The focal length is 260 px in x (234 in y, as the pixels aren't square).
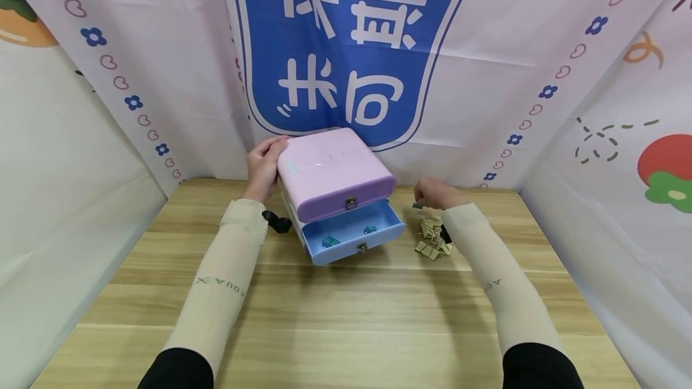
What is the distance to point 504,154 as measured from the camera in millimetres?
718

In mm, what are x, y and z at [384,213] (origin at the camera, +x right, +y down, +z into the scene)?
(69, 46, 598)

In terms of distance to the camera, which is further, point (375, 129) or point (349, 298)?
point (375, 129)

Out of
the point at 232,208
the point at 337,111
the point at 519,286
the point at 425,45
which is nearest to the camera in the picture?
the point at 519,286

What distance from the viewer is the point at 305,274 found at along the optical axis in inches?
22.38

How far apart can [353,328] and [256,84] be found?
0.57 metres

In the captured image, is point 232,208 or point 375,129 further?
point 375,129

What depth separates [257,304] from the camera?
519 millimetres

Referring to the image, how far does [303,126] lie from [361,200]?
0.889 feet

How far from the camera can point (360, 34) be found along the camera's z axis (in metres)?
0.47

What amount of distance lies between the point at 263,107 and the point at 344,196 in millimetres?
301

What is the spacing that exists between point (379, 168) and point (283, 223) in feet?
0.72

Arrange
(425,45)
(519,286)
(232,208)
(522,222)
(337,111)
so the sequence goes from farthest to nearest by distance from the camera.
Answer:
(522,222)
(337,111)
(425,45)
(232,208)
(519,286)

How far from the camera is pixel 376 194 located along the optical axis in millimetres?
500

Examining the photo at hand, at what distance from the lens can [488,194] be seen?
801mm

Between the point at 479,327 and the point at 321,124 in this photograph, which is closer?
the point at 479,327

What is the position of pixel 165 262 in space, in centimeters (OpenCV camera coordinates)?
(-40.8, 16.1, 56.4)

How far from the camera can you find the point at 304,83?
21.31 inches

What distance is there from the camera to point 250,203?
0.46 meters

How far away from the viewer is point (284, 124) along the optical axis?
0.61 meters

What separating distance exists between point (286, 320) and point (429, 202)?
1.298 ft

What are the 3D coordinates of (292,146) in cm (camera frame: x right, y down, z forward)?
(-12.7, -11.1, 53.1)

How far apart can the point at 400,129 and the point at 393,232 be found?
0.28 m
